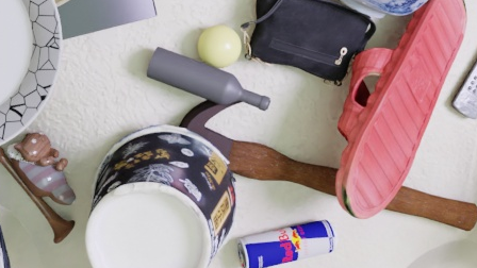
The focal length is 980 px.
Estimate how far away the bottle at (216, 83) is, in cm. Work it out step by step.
Endpoints: (149, 60), (269, 106)
Actual span ≈ 11.6 cm
Apparent span = √((269 − 149)² + (106 − 60)²) = 129 px
Distance from the camera = focal length × actual span ÷ apparent span = 980 × 11.6 ÷ 129 = 88.1 cm
